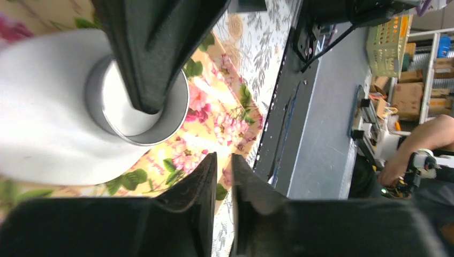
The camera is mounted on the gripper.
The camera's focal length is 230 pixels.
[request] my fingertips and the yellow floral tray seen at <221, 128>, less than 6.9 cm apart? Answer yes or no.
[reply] No
